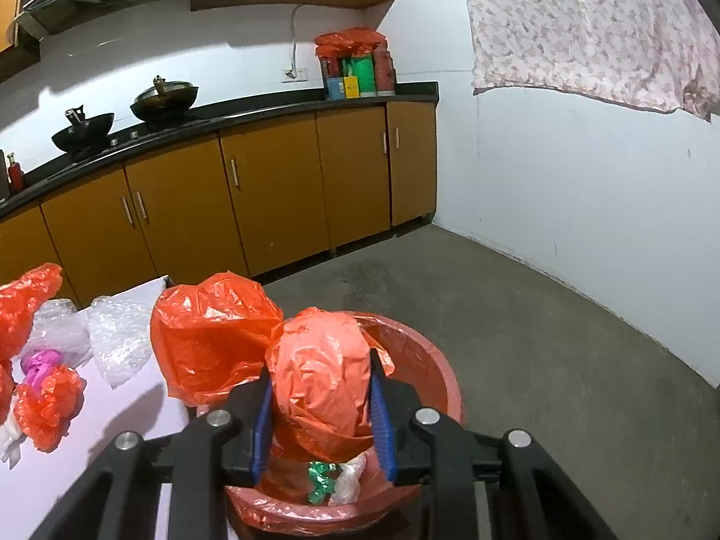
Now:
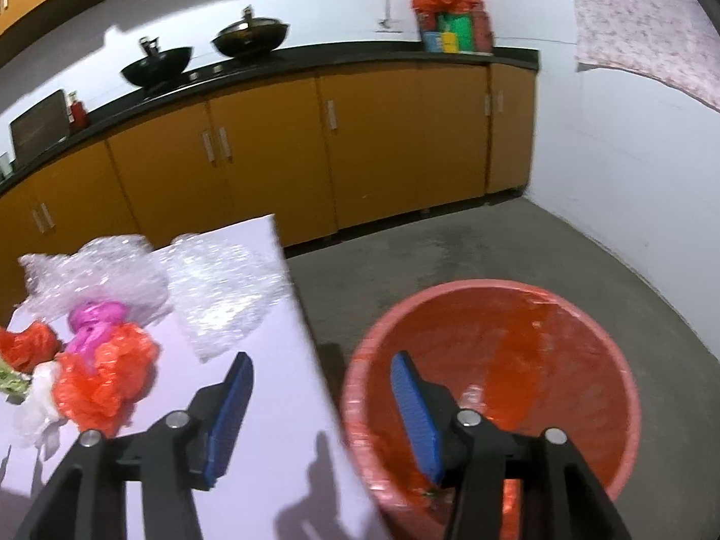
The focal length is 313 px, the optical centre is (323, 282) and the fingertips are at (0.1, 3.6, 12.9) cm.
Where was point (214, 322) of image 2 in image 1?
[117, 359]
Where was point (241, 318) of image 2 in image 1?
[136, 356]
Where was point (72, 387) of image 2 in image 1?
[27, 406]
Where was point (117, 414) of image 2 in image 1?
[58, 426]
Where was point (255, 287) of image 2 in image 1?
[144, 333]
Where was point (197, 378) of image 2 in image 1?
[110, 401]
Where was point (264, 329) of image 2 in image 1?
[150, 363]
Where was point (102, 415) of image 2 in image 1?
[48, 426]
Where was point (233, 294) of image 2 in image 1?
[130, 339]
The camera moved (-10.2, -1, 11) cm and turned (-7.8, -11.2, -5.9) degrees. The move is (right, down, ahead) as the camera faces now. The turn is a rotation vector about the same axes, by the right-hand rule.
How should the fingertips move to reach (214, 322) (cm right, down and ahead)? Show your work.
In image 1: (117, 359)
Lens distortion: too large to triangulate
Depth by eye ≈ 27.3 cm
Right of the camera ≈ -10.0 cm
Down from the camera ≈ 3.6 cm
Offset = (right, down, depth) - fingertips = (-10.0, 3.6, 27.3) - (0.1, 3.6, 12.9) = (-10.1, 0.0, 14.4) cm
Would the fingertips close on that exact spot? no
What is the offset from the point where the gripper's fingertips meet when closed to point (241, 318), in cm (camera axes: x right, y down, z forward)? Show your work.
In image 1: (136, 356)
Lens distortion: too large to triangulate
Depth by eye ≈ 28.6 cm
Right of the camera ≈ -7.7 cm
Down from the camera ≈ 3.4 cm
Offset = (right, down, depth) - fingertips = (-7.7, 3.4, 28.6) - (0.1, 3.6, 12.9) = (-7.8, -0.2, 15.7) cm
Would the fingertips close on that exact spot? no
